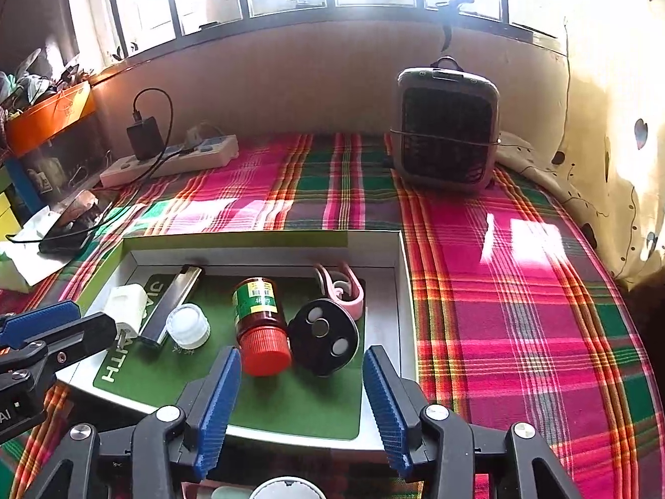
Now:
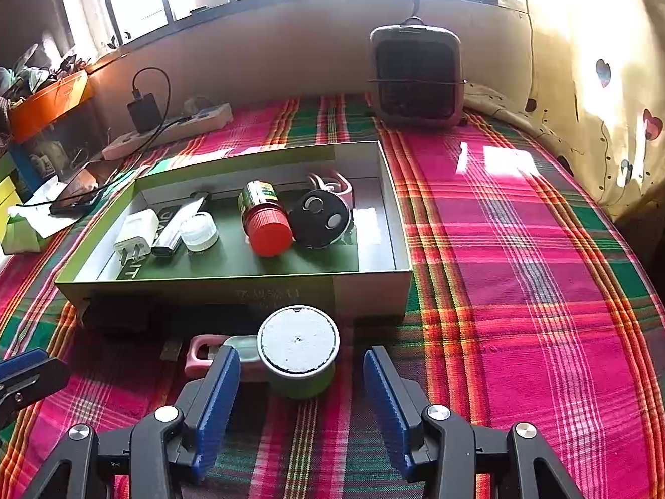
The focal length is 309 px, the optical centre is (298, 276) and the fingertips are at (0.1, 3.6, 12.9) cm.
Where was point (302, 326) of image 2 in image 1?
out of view
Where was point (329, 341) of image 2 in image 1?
out of view
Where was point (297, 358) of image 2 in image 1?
out of view
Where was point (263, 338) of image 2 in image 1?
out of view
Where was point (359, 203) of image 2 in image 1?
[370, 308]
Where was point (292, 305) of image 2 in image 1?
[284, 474]
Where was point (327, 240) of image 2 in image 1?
[330, 369]
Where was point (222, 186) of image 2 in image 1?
[218, 261]
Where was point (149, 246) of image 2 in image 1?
[135, 332]
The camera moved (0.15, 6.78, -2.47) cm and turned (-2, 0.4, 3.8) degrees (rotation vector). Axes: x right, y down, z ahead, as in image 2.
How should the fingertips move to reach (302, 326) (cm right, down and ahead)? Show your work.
In image 1: out of view, so can't triangulate
Estimated depth: about 13.0 cm
Right of the camera = (x - centre x) * depth / focal length = (302 - 298) * 13.0 / 309 = 0.2 cm
Down from the camera = (y - centre y) * depth / focal length = (326 - 276) * 13.0 / 309 = 2.1 cm
From the fingertips = (right, down, depth) - fingertips = (0.2, 2.1, 13.0) - (0.1, 3.6, 12.9) = (0.1, -1.5, 0.1) cm
Is that point where the fingertips would close? maybe
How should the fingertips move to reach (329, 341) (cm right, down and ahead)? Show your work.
In image 1: out of view, so can't triangulate
Estimated depth: about 12.5 cm
Right of the camera = (x - centre x) * depth / focal length = (329 - 298) * 12.5 / 309 = 1.3 cm
Down from the camera = (y - centre y) * depth / focal length = (341 - 276) * 12.5 / 309 = 2.6 cm
From the fingertips = (right, down, depth) - fingertips = (1.3, 2.6, 12.5) - (0.1, 3.6, 12.9) = (1.2, -1.0, -0.4) cm
Is that point where the fingertips would close? maybe
